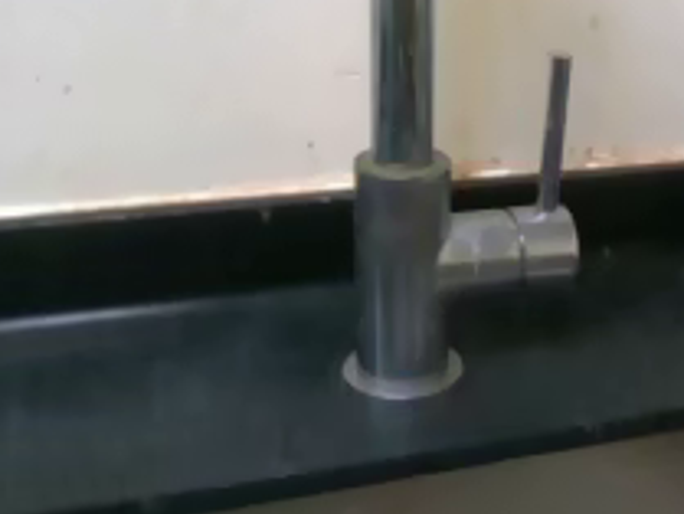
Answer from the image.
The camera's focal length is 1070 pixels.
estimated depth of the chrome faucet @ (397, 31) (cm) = 36.8
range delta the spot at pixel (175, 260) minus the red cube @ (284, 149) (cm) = Not in frame.
